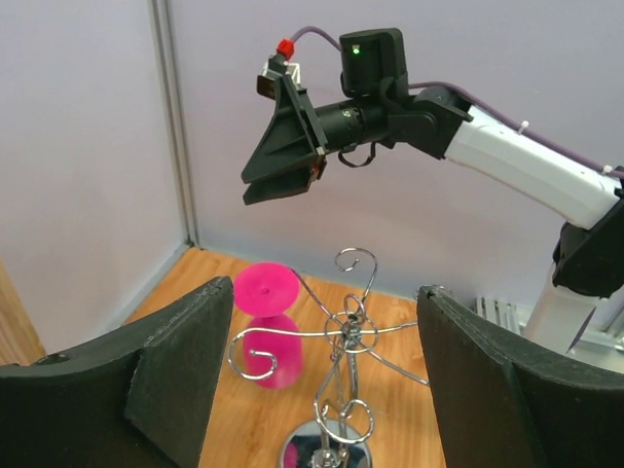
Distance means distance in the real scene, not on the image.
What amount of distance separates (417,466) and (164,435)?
64.9 cm

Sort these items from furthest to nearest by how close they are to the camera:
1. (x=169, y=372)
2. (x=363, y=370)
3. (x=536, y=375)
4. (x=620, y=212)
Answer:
(x=363, y=370) > (x=620, y=212) > (x=169, y=372) > (x=536, y=375)

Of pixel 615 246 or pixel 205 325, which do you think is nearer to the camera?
pixel 205 325

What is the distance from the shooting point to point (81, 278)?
2.374 feet

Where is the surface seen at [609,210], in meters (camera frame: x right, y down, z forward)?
(0.306, -0.024, 0.400)

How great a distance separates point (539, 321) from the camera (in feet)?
1.673

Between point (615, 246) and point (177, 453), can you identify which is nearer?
point (177, 453)

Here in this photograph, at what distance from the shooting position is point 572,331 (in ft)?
1.624

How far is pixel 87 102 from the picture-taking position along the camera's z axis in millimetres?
654

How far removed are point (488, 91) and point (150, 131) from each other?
0.647 metres

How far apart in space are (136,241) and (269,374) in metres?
0.494

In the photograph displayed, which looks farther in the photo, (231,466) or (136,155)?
(136,155)

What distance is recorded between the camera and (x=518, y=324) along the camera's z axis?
87.1cm

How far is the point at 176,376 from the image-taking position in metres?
0.097

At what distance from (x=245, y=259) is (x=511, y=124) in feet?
2.500

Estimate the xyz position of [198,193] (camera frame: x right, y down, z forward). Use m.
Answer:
(-0.276, -0.098, 0.992)

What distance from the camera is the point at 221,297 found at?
5.34 inches

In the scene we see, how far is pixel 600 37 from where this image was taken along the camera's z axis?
0.584 m

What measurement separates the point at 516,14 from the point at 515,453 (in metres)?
0.704

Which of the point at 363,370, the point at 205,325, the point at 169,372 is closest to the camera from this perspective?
the point at 169,372

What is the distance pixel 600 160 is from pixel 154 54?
2.771 feet

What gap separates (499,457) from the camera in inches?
3.01

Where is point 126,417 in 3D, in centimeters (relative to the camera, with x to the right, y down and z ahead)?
(-3.4, 3.3, 7.3)
